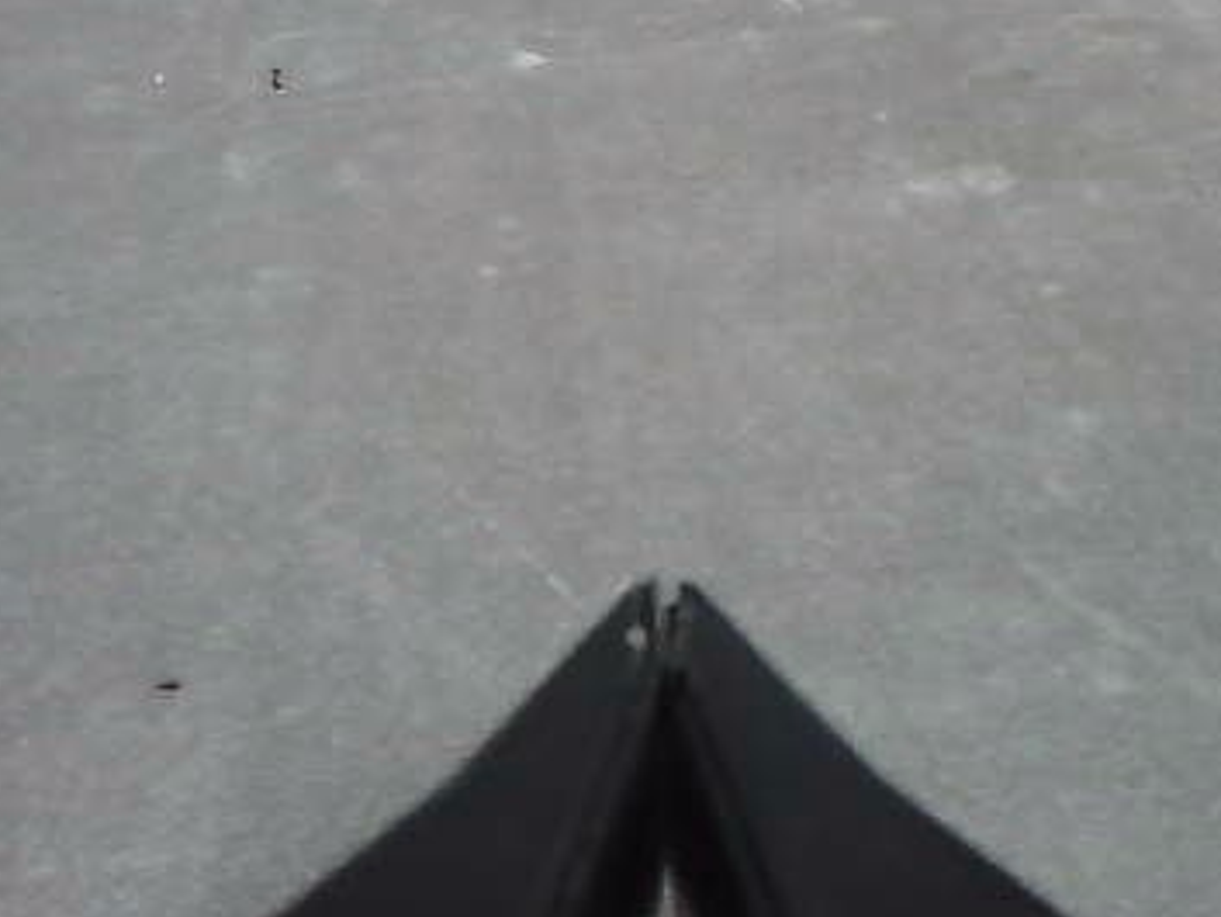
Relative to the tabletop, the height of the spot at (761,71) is 0 cm.
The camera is 21 cm above the tabletop.
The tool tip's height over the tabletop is 11 cm.
